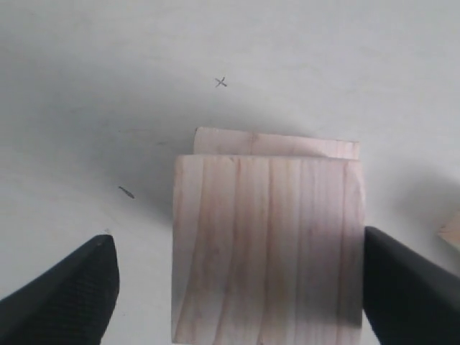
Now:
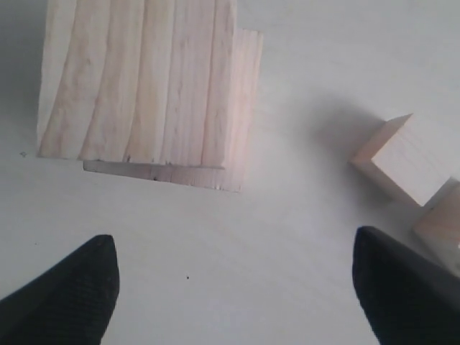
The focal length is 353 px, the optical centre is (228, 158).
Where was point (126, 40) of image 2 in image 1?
[252, 228]
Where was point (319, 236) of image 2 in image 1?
hidden
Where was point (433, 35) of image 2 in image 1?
out of view
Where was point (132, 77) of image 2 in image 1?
[260, 265]
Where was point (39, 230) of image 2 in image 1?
[127, 303]
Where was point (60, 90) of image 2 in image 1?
[190, 280]
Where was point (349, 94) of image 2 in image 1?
[436, 162]
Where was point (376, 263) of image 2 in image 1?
on the gripper
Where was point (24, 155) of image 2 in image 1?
[108, 232]
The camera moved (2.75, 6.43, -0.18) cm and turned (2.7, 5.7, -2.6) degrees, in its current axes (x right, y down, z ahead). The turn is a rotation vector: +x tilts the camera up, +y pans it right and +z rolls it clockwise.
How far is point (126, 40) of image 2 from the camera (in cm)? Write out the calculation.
Match in image 1: (252, 228)
Lens distortion: small
Corrected for the turn = (252, 228) rotated by (-2.7, -5.7, 2.6) degrees = (213, 246)
Shift in y = 246 − 40 = 206 px
Pixels from centre = 246 − 158 = 88 px
Depth = (focal length × move down − pixels from centre × move ahead) ÷ shift = (353 × 6.43 − 88 × (-0.18)) ÷ 206 = (2269.79 − (-15.84)) ÷ 206 = 2285.63 ÷ 206 = 11.1 cm
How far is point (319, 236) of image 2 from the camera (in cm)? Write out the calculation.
Match in image 1: hidden, so can't triangulate
Estimated depth ≈ 24.6 cm
